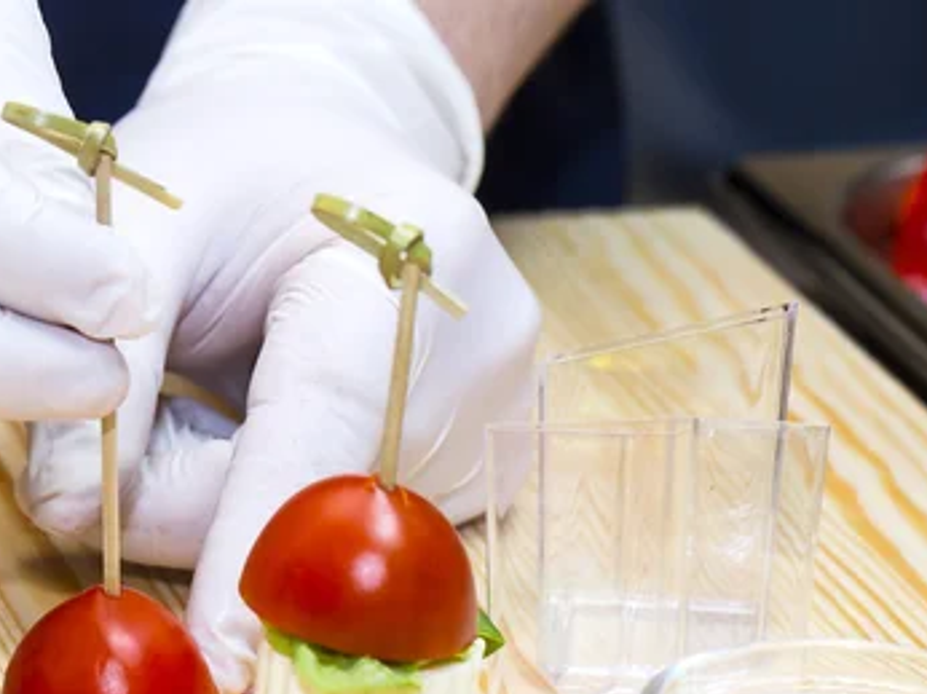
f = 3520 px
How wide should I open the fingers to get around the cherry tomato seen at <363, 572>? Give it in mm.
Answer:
35 mm or so.
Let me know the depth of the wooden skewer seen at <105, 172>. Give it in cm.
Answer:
Somewhere near 55 cm.
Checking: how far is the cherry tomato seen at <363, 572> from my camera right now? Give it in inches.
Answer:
That's 21 in.
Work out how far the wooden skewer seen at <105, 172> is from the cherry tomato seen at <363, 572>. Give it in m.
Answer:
My estimate is 0.08 m.
